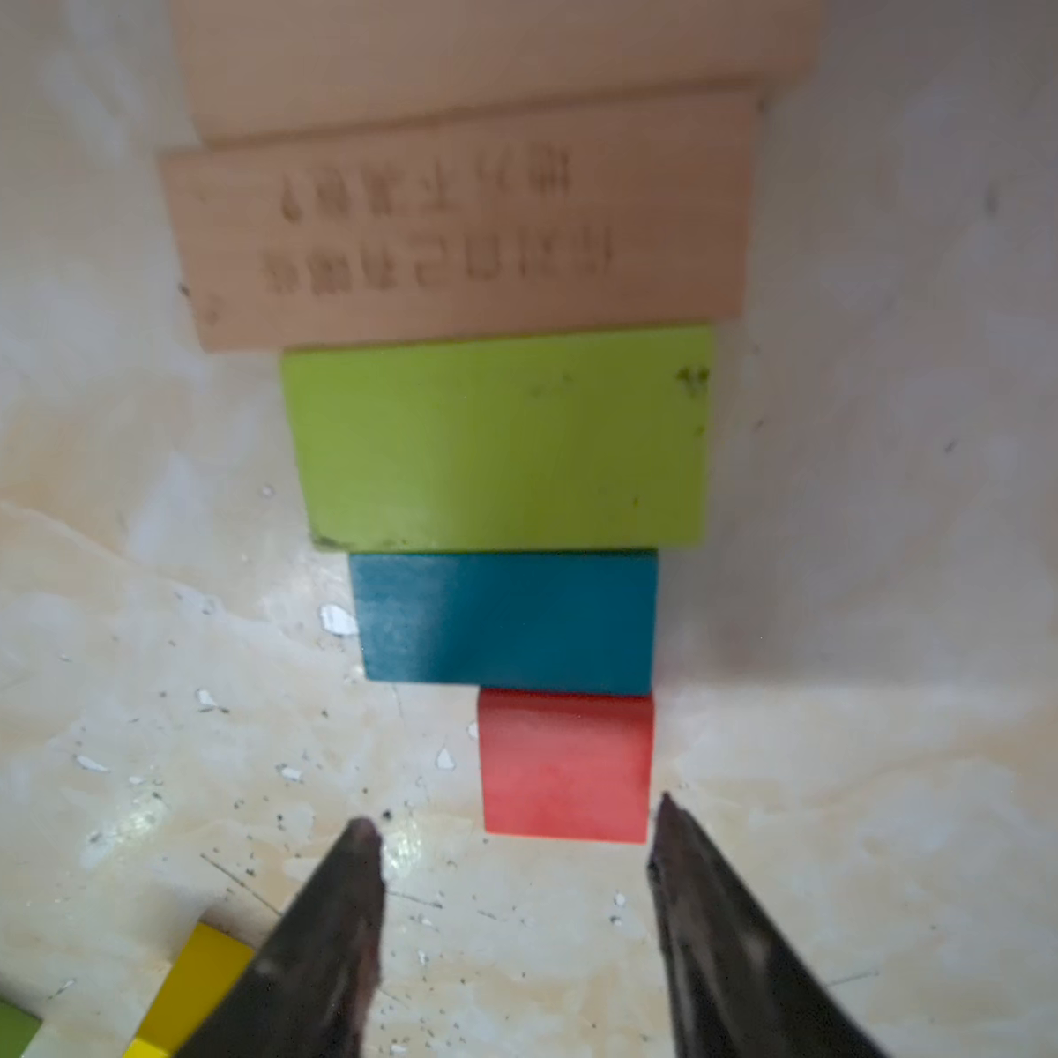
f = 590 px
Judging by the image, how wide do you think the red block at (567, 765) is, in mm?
roughly 30 mm
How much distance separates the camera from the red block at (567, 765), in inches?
4.2 in or so.
